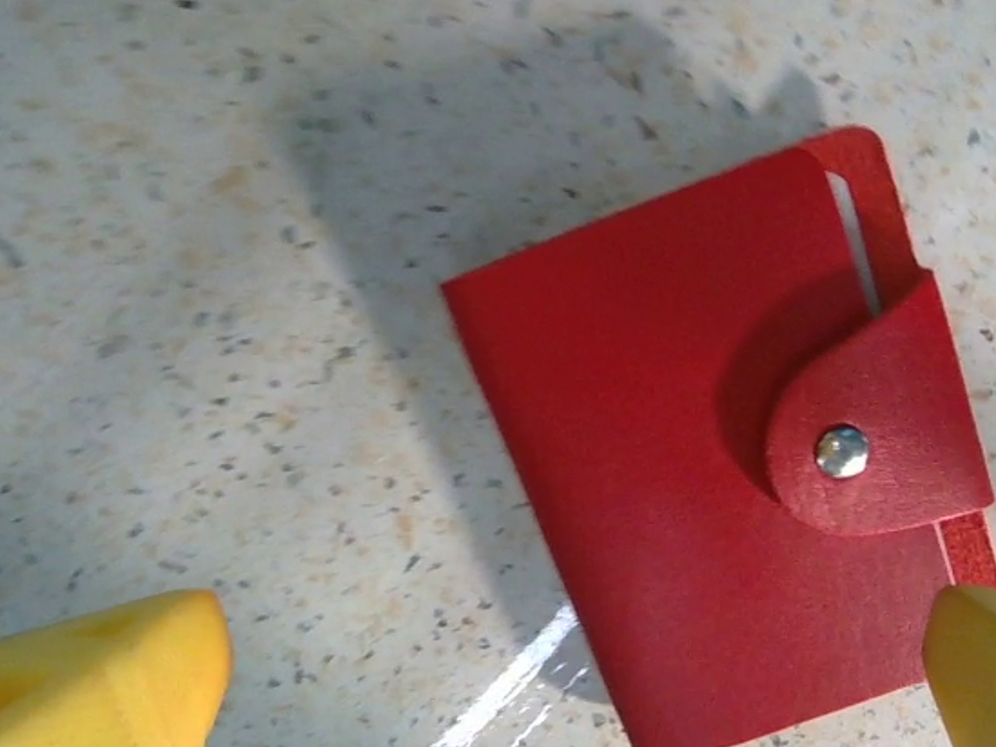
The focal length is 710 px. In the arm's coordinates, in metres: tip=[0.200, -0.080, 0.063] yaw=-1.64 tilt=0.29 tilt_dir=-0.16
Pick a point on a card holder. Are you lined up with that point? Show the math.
Card holder: pixel (672, 499)
Where the gripper would land: (568, 512)
Gap right in the image ≈ 0.020 m
Gap up in the image ≈ 0.002 m
Image right, in the arm's axes = (cos(yaw), sin(yaw)) = (cos(-1.64), sin(-1.64)) = (-0.069, -0.998)
Image up, in the arm's axes = (-sin(yaw), cos(yaw)) = (0.998, -0.069)
Move = gap right × image right + gap up × image up = 0.020 × (-0.069, -0.998) + 0.002 × (0.998, -0.069) = (0.001, -0.020) m
Goal = tip + move = (0.200, -0.080) + (0.001, -0.020) = (0.201, -0.100) m
Distance to move = √(0.001² + (-0.020)²) = 0.02002 m
Lined up (within 0.02 m)? 0.02002 ≥ 0.02, so no
